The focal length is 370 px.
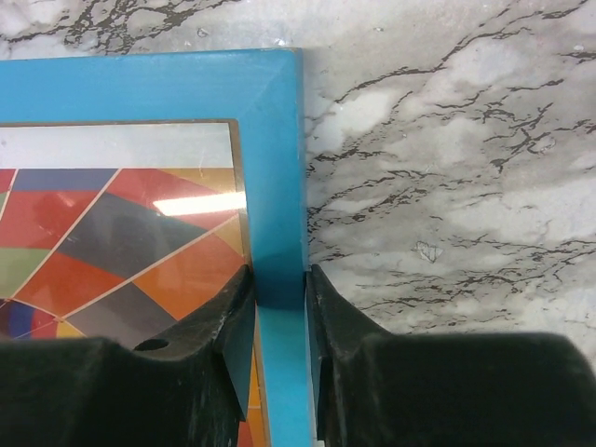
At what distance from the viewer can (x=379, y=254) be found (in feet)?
0.501

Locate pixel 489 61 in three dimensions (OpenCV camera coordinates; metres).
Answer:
(0.062, -0.054, 0.119)

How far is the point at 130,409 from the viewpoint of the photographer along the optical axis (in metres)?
0.045

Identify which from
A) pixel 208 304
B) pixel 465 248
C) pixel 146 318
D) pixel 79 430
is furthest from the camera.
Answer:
pixel 146 318

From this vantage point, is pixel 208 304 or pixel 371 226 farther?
pixel 371 226

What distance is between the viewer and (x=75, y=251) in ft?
0.517

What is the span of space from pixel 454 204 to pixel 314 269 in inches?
2.36

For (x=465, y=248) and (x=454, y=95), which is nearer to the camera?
(x=454, y=95)

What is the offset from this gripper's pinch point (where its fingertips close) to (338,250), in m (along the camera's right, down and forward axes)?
(0.022, -0.009, 0.005)

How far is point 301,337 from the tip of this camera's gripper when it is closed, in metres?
0.027

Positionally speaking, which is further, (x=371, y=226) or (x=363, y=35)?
(x=371, y=226)

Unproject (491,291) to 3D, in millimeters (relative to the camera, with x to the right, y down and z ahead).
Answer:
(80, 27, 153)

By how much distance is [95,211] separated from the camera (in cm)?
14.8

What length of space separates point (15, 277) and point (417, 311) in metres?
0.186

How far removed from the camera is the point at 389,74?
12.4 centimetres

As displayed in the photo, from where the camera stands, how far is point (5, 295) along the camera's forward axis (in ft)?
0.572

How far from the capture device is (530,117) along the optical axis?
124mm

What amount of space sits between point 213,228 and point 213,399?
0.270 ft

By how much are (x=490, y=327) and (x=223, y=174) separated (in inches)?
5.19

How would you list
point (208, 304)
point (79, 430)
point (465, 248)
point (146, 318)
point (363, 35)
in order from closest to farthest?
1. point (79, 430)
2. point (208, 304)
3. point (363, 35)
4. point (465, 248)
5. point (146, 318)

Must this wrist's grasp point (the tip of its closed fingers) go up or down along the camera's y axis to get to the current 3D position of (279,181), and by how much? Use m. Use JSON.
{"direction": "up", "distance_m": 0.035}

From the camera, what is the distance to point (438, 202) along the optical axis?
0.140 metres

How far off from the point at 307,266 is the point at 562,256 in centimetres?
10.1

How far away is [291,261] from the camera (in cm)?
13.7

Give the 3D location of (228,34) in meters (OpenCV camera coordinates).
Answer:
(-0.025, -0.066, 0.125)

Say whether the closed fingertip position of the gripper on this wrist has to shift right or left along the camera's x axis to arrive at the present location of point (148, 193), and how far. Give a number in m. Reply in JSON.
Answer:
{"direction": "left", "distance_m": 0.053}

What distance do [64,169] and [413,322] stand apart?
0.160 meters
